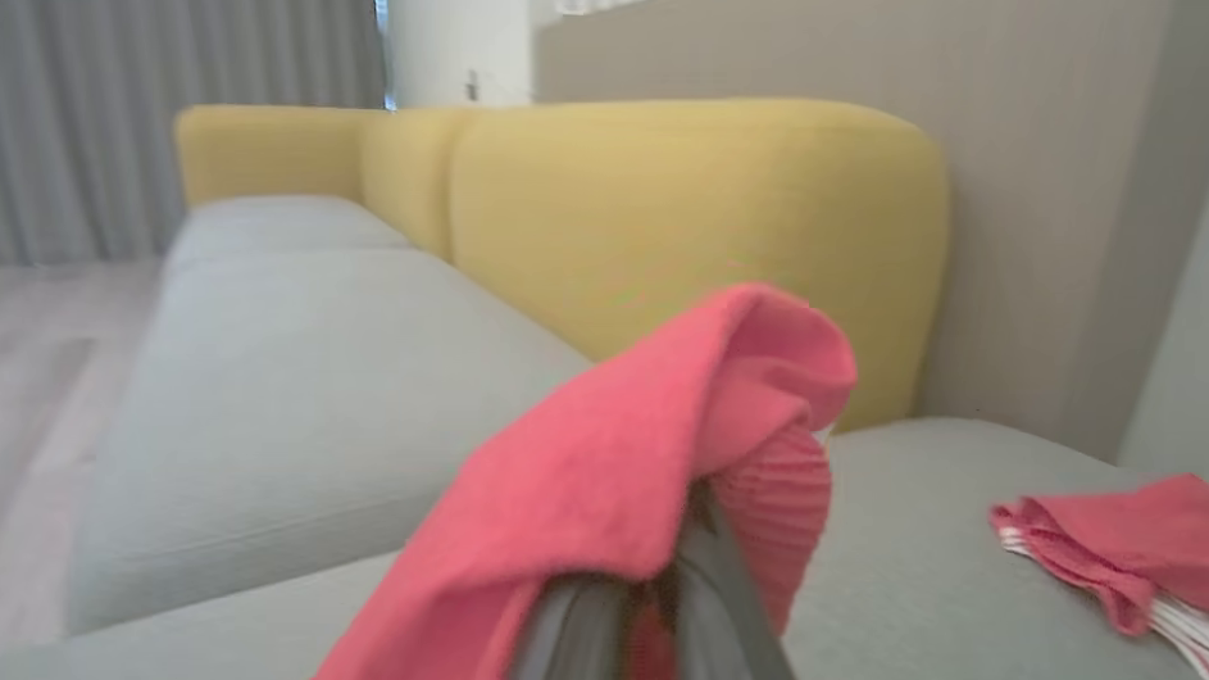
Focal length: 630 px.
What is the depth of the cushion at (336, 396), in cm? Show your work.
Physical size ≈ 54.1 cm
Edges: (101, 458), (556, 338)
Size in the image = √((556 − 101)² + (458 − 338)²) = 471 px
Distance = focal length × physical size ÷ size in the image = 630 × 54.1 ÷ 471 = 72.4 cm
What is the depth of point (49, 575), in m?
0.92
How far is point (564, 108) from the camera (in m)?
1.12
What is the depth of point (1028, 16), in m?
0.66
